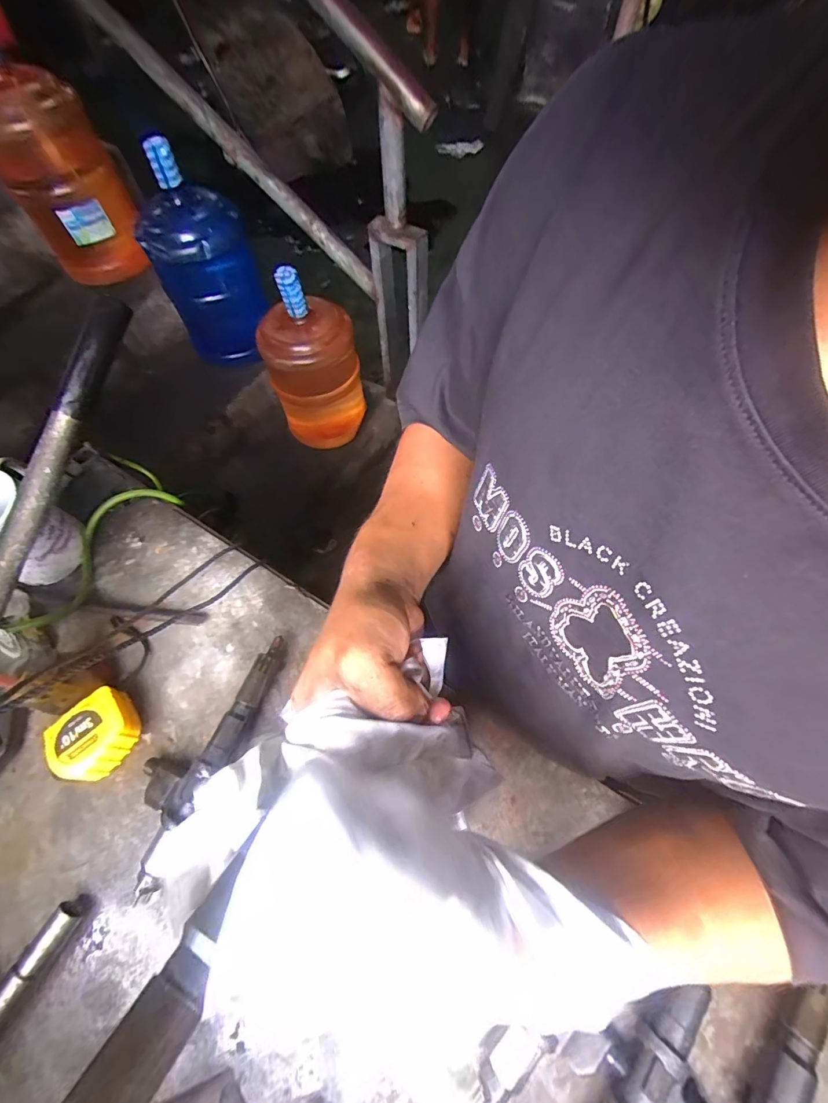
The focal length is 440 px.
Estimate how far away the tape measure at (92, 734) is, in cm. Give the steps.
Endpoints: (51, 773), (135, 708)
True size ~ 9.2 cm
Size in the image = sqrt((135 - 51)**2 + (773 - 708)**2) = 106 px
Distance from the camera = focal length * true size / size in the image = 440 * 9.2 / 106 = 38.2 cm
